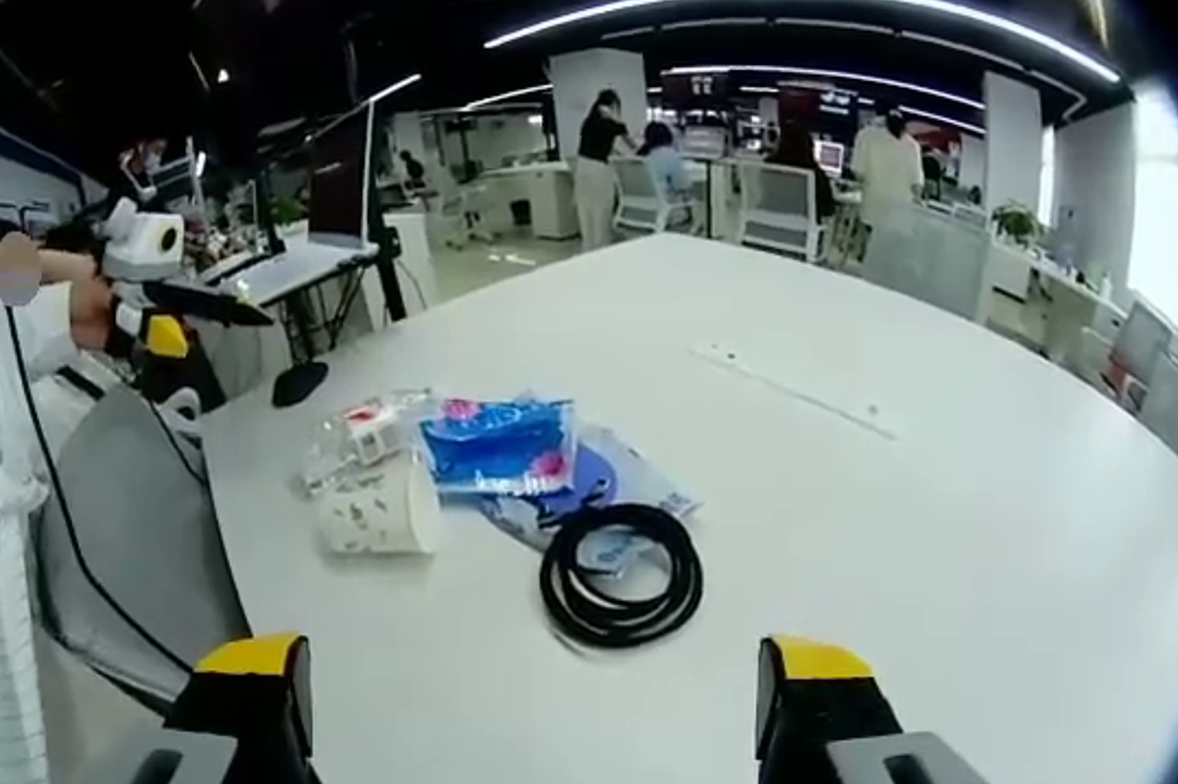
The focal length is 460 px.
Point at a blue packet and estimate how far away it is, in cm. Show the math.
Pixel: (512, 448)
Endpoints: (425, 446), (575, 446)
Size in the image = 575 - 425 = 150 px
Physical size ≈ 13.1 cm
Distance from the camera = focal length · physical size / size in the image = 460 · 13.1 / 150 = 40.2 cm
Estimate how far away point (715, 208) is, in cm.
325.7
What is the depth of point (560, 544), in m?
0.318
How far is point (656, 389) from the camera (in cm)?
50.2
